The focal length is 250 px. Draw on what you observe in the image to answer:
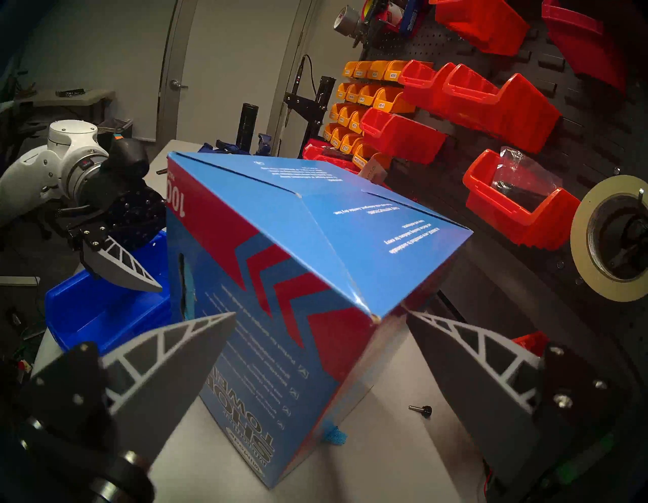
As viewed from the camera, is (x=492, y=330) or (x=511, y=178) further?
(x=492, y=330)

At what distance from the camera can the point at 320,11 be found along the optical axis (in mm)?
1685

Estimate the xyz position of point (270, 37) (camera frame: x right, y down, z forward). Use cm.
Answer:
(-42.6, -184.6, 188.8)

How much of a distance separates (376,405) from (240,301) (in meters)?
0.28

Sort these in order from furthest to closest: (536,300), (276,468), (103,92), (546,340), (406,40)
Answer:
(103,92) > (406,40) > (536,300) > (546,340) > (276,468)

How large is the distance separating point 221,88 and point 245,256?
2538 mm

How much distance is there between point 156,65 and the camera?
1.73 metres

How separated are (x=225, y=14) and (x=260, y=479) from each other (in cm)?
273.8

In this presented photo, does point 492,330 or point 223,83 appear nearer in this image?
point 492,330

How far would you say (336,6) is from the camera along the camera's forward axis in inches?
55.23

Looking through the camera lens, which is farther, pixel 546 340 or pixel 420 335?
pixel 546 340

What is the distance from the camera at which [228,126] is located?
222.8cm

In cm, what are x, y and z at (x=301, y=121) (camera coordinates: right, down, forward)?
(-14.7, -104.3, 194.8)

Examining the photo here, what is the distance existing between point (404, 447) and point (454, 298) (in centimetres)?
26.2

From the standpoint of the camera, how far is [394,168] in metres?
0.65

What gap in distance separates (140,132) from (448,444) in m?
2.84

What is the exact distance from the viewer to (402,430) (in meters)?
0.29

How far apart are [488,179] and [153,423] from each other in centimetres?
35.3

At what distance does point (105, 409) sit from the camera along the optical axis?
42 millimetres

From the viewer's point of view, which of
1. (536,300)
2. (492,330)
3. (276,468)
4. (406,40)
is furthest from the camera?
(406,40)

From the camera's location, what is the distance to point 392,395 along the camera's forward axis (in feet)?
1.07

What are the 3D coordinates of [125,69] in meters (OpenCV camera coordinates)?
(-1.660, -1.537, 1.650)

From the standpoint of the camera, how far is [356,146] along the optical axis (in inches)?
27.47
